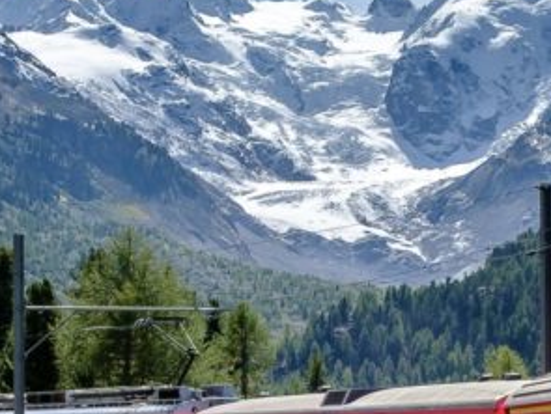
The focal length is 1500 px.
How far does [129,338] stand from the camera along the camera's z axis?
7254cm

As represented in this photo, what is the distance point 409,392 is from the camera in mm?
26096

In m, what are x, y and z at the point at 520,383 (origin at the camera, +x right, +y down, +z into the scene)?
(3.84, 2.78, 23.65)

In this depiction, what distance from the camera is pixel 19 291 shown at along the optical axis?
34.1m

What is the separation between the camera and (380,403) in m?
26.4

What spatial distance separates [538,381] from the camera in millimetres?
22054

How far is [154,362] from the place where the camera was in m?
73.9

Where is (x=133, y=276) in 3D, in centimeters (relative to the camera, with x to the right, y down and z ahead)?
(-757, 373, 7959)

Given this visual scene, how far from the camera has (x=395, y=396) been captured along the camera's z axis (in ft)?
86.7

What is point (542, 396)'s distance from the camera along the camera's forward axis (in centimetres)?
1981

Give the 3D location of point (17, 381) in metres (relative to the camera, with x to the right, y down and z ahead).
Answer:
(-5.84, 3.95, 33.77)

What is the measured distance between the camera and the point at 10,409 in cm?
4149
